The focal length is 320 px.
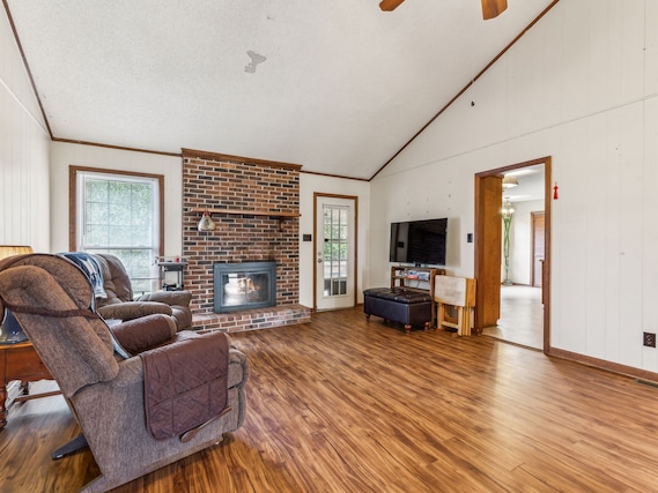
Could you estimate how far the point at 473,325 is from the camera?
430cm

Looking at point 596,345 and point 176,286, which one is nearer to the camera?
point 596,345

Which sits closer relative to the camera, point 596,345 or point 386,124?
point 596,345

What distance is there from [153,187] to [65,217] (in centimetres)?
105

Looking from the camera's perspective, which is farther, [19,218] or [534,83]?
[534,83]

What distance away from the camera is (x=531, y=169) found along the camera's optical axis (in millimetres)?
4392

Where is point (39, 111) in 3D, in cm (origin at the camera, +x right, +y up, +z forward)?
(-309, 145, 342)

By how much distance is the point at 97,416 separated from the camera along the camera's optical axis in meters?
1.42

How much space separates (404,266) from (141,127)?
4287mm

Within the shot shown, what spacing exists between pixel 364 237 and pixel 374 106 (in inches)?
98.5

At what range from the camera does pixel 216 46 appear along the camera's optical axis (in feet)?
10.4

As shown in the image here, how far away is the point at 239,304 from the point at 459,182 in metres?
3.65

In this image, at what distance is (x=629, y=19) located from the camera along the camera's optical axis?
292 cm

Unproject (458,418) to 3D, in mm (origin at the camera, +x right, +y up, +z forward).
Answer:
(878, -1168, 2171)

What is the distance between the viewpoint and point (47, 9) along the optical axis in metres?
2.62

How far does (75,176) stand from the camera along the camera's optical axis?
3940mm

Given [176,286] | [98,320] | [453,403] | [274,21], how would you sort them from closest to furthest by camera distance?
1. [98,320]
2. [453,403]
3. [274,21]
4. [176,286]

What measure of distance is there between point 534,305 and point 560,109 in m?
4.16

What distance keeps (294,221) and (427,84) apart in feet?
9.15

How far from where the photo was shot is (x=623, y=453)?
181 centimetres

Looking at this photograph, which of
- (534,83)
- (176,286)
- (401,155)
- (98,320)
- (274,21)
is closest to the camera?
(98,320)

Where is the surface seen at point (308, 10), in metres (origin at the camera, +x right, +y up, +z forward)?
(-0.19, 2.21, 2.99)

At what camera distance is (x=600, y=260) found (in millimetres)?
3132
